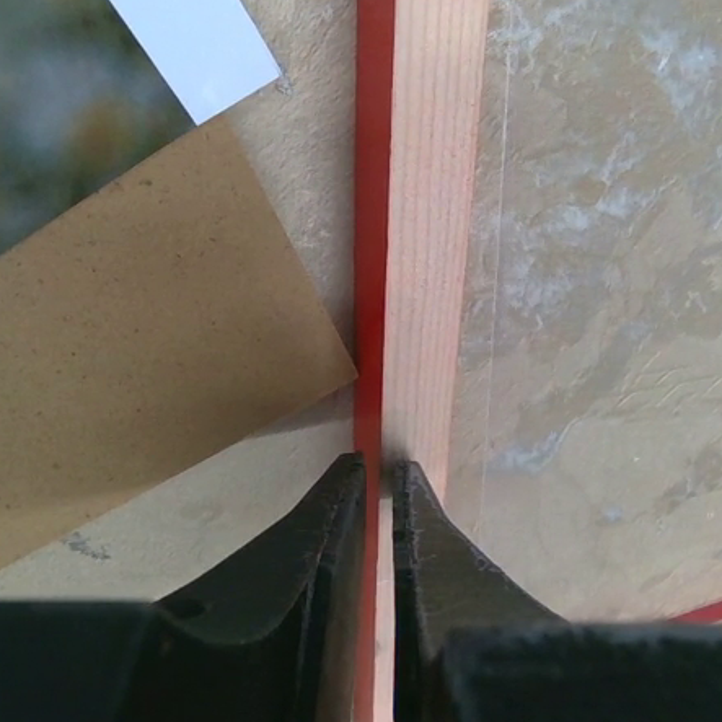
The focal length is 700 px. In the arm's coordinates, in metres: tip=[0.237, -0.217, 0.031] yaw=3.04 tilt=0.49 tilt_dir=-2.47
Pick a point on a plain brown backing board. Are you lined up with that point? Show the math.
Plain brown backing board: pixel (134, 341)
Going straight down, the gripper lands at: (358, 432)
Offset right in the image: about -0.042 m
Offset up in the image: about 0.031 m
Image right, in the arm's axes = (cos(yaw), sin(yaw)) = (cos(3.04), sin(3.04)) = (-0.995, 0.101)
Image up, in the arm's axes = (-sin(yaw), cos(yaw)) = (-0.101, -0.995)
Move = offset right * image right + offset up * image up = -0.042 * (-0.995, 0.101) + 0.031 * (-0.101, -0.995) = (0.039, -0.035) m
New position = tip + move = (0.237, -0.217) + (0.039, -0.035) = (0.276, -0.252) m
Length of the move = sqrt(0.039^2 + (-0.035)^2) = 0.052 m
Lined up (within 0.02 m)? 0.052 >= 0.02, so no
